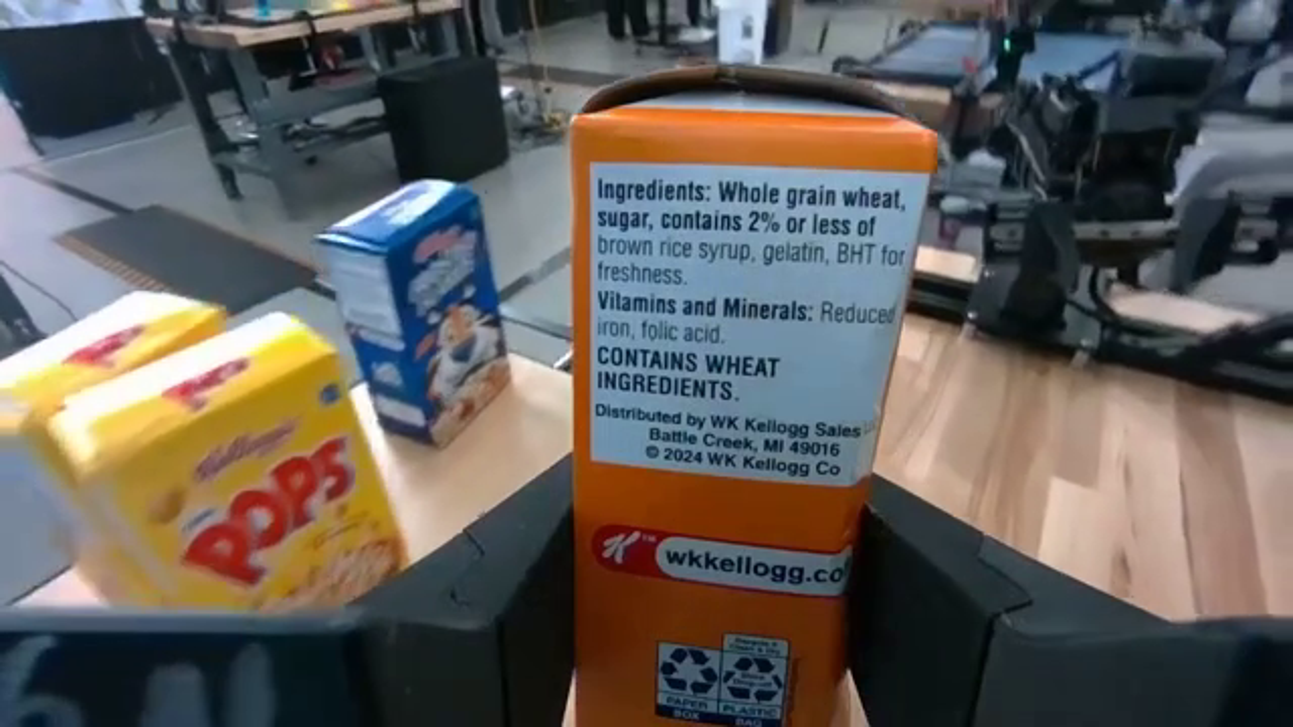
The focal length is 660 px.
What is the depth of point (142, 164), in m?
4.020
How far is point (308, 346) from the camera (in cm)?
21.6
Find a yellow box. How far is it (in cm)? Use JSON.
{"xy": [223, 475], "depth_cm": 20.4}
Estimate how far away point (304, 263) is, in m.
2.885
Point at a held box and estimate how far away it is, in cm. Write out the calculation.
Position in the image: (740, 346)
Edges: (574, 396), (885, 396)
Span in pixels = 885 - 574 = 311 px
Physical span ≈ 3.7 cm
Distance from the camera = focal length * physical span / span in pixels = 660 * 3.7 / 311 = 7.9 cm
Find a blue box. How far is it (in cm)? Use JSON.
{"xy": [415, 303], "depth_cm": 31.2}
